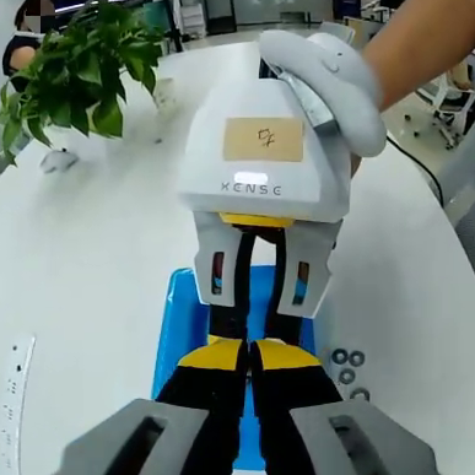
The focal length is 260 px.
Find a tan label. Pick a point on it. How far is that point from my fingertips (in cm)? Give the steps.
Where the fingertips would meet: pixel (253, 345), depth ≈ 11.6 cm
Tan label: pixel (254, 139), depth ≈ 7.9 cm
Forward = object depth − fingertip depth = 7.9 − 11.6 = -3.7 cm
Right of the fingertips ≈ -0.1 cm
Down from the fingertips ≈ -8.5 cm
Distance = √(forward² + right² + down²) = √((-3.7)² + (-0.1)² + (-8.5)²) = 9.3 cm
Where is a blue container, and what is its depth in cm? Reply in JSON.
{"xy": [185, 317], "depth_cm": 23.0}
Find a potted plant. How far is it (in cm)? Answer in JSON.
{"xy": [74, 90], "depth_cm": 32.1}
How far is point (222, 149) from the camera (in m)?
0.081
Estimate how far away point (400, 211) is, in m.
0.311
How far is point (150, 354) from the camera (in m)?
0.224
